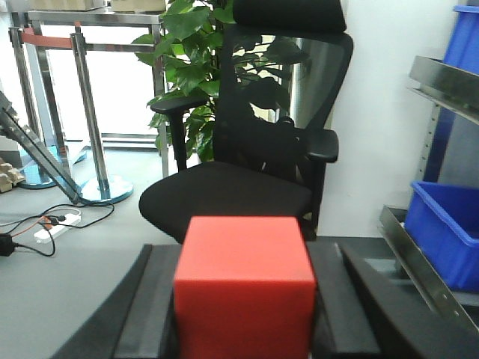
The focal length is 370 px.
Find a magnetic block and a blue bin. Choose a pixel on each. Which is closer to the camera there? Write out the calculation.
Magnetic block: pixel (245, 284), depth ~ 7.9 cm
Blue bin: pixel (441, 224), depth ~ 104.9 cm
Compare the depths: 7.9 < 104.9
Closer: magnetic block
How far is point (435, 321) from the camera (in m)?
0.068
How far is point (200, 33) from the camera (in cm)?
158.7
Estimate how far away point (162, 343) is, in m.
0.069
